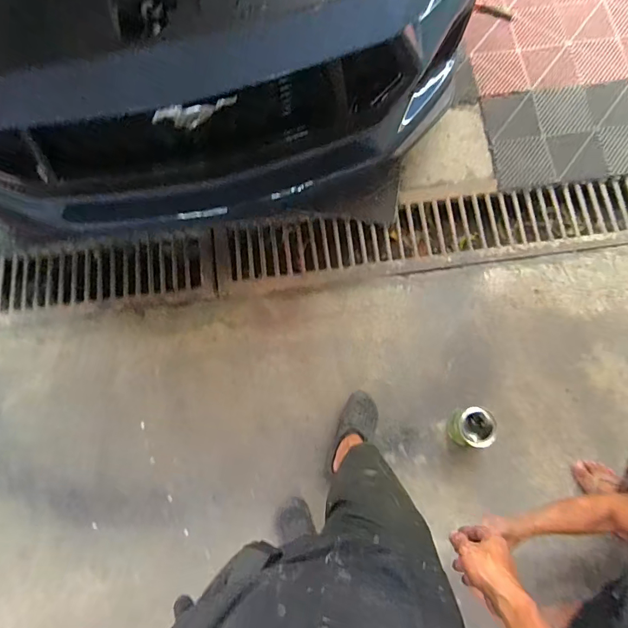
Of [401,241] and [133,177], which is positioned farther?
[401,241]

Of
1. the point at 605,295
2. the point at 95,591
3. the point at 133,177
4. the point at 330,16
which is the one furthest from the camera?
the point at 605,295

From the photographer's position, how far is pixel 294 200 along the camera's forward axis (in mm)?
1560

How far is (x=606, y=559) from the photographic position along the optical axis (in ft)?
4.27

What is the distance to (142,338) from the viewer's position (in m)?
1.47

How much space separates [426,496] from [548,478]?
36.5cm

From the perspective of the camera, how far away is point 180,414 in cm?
141.0

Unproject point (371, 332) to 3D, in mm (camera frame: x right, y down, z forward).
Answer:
(195, 65, 1452)

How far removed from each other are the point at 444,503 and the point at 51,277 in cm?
155.6

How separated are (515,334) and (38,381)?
1.63m

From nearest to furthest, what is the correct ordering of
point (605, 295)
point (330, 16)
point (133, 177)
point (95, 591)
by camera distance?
1. point (330, 16)
2. point (133, 177)
3. point (95, 591)
4. point (605, 295)

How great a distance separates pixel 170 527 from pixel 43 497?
433 mm

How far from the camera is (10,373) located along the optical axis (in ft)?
4.77

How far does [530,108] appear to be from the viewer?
1723 millimetres

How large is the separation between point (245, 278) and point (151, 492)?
0.78 meters

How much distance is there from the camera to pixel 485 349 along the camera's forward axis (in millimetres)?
1439

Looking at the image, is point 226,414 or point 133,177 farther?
point 226,414

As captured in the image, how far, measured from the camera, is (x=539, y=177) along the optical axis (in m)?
1.64

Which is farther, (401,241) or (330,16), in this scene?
(401,241)

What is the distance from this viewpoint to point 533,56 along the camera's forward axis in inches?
70.65

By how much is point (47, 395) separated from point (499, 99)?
2.03m

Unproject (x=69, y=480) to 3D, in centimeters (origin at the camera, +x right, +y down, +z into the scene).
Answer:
(-79.1, 54.1, 136.5)

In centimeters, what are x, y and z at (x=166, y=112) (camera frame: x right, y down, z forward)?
(-34.1, -46.6, 99.1)
